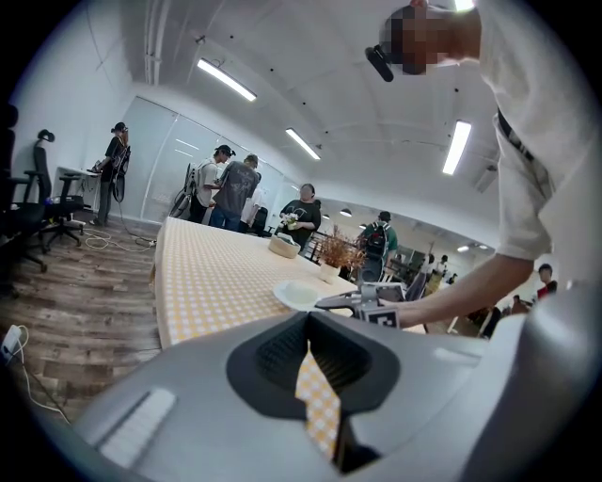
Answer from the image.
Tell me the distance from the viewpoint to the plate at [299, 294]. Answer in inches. 13.4
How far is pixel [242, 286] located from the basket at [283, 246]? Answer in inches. 18.6
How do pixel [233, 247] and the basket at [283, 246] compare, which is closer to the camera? pixel [233, 247]
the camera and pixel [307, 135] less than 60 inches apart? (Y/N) N
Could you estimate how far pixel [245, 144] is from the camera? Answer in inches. 118.9
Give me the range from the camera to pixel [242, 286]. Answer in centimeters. 33.7
